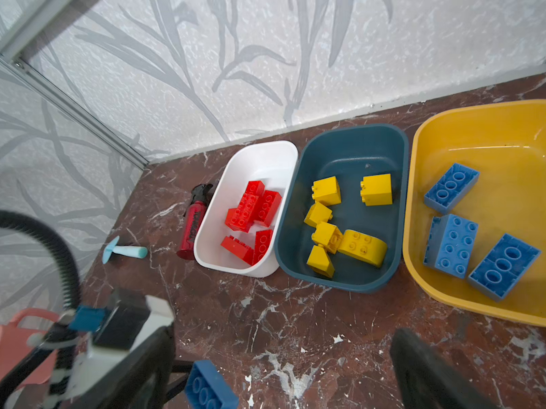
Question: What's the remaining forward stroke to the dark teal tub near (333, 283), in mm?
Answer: Around 143 mm.

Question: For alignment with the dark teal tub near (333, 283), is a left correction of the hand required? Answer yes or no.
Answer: No.

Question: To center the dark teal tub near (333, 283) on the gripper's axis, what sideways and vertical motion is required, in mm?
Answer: Right 66 mm, down 111 mm.

